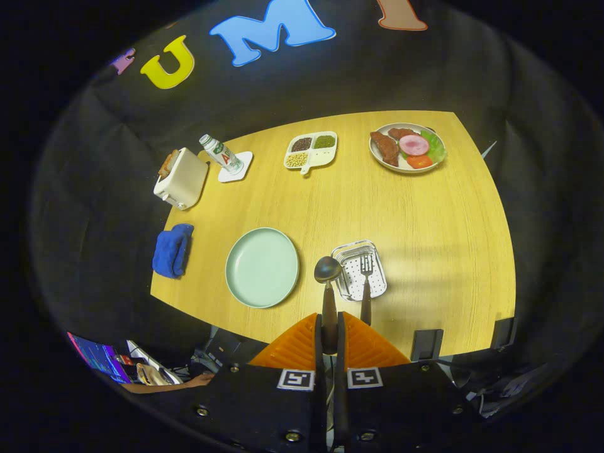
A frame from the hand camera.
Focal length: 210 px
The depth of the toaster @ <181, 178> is 0.638 m.
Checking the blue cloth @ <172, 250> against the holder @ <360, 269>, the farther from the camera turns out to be the blue cloth.
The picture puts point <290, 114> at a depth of 0.679 m.
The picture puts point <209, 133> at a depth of 0.824 m.
